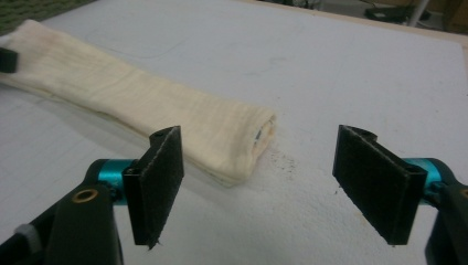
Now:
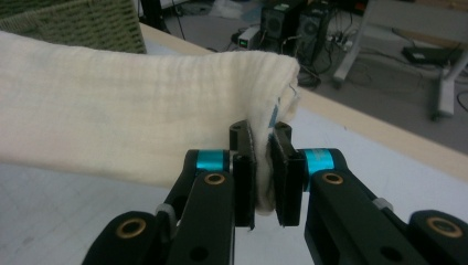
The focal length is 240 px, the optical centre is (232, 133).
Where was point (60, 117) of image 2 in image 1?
out of view
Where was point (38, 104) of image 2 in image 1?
out of view
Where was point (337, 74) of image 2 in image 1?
hidden
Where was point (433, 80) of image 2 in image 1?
hidden
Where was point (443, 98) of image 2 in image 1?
hidden
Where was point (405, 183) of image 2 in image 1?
[368, 37]
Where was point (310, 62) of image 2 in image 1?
hidden
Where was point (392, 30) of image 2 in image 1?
out of view
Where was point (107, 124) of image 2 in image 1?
out of view
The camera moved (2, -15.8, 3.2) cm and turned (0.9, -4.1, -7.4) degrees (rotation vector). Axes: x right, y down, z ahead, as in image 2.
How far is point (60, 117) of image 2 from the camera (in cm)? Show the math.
In image 1: out of view, so can't triangulate
Depth by eye ≈ 15.9 cm
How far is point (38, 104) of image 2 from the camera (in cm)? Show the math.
In image 1: out of view, so can't triangulate
Depth by eye ≈ 16.1 cm
